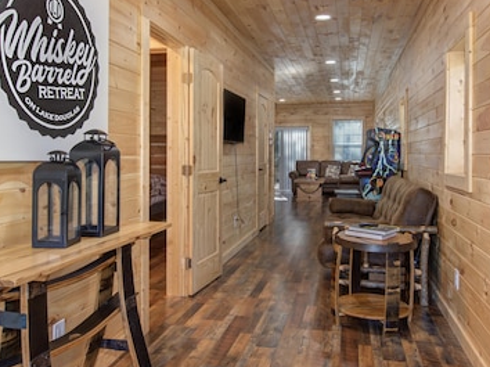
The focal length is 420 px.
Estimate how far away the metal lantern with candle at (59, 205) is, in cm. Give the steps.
Edges: (57, 150), (55, 248)
True size: about 38.0 cm
Apparent size = sqrt((57 - 55)^2 + (248 - 150)^2) = 98 px
Distance from the camera = focal length * true size / apparent size = 420 * 38.0 / 98 = 162.9 cm
